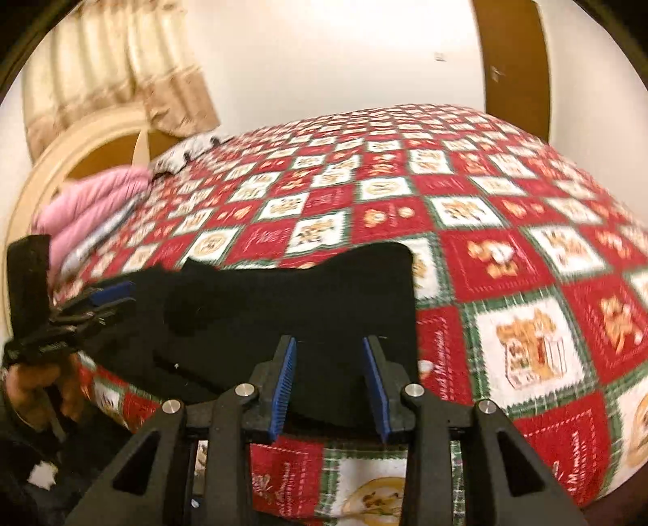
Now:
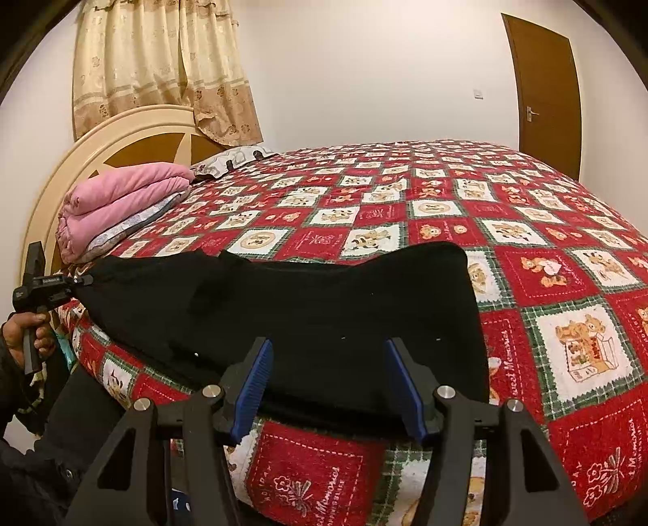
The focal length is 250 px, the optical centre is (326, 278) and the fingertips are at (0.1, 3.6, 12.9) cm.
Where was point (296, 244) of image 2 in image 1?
[245, 245]
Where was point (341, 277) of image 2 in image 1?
[292, 281]
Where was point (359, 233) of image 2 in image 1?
[305, 225]
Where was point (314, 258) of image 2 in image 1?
[260, 259]
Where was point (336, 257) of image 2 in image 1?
[281, 255]
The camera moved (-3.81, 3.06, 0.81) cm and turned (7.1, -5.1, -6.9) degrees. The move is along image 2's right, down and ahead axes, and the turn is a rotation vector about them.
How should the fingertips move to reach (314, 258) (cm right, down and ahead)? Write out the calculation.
In image 1: (260, 259)
Lens distortion: small
Without the rotation = (260, 259) rotated by (-7.1, 5.1, 6.9) degrees = (284, 284)
Shift in x = 284 - 314 = -30 px
Pixels from centre = 284 - 326 = -42 px
Depth = (focal length * move right - pixels from centre * move ahead) / shift = (250 * (-3.81) - (-42) * 0.81) / (-30) = (-952.5 - (-34.02)) / (-30) = -918.48 / (-30) = 30.6 cm
Right of the camera = (x - centre x) * depth / focal length = (314 - 326) * 30.6 / 250 = -1.5 cm
Down from the camera = (y - centre y) * depth / focal length = (258 - 278) * 30.6 / 250 = -2.4 cm
Offset = (right, down, depth) - fingertips = (-1.5, -2.4, 30.6) - (0.1, 3.6, 12.9) = (-1.6, -6.0, 17.7) cm
Between the fingers? no
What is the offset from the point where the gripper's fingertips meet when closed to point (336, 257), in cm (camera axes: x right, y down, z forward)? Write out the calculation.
In image 1: (281, 255)
Lens distortion: small
Without the rotation = (281, 255) rotated by (-7.1, 5.1, 6.9) degrees = (305, 282)
Shift in x = 305 - 336 = -31 px
Pixels from centre = 305 - 326 = -21 px
Depth = (focal length * move right - pixels from centre * move ahead) / shift = (250 * (-3.81) - (-21) * 0.81) / (-31) = (-952.5 - (-17.01)) / (-31) = -935.49 / (-31) = 30.2 cm
Right of the camera = (x - centre x) * depth / focal length = (336 - 326) * 30.2 / 250 = 1.2 cm
Down from the camera = (y - centre y) * depth / focal length = (257 - 278) * 30.2 / 250 = -2.5 cm
Offset = (right, down, depth) - fingertips = (1.2, -2.5, 30.2) - (0.1, 3.6, 12.9) = (1.1, -6.1, 17.3) cm
Between the fingers? no
